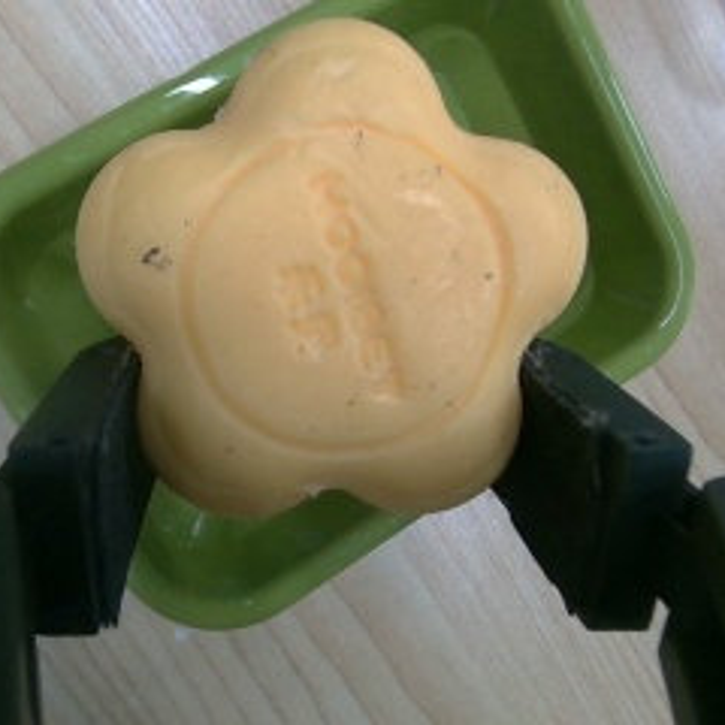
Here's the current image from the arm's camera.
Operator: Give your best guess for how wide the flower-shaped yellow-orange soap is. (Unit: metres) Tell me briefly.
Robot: Around 0.052 m across.
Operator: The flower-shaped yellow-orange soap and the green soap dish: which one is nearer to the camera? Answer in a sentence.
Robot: The nearer one is the flower-shaped yellow-orange soap.
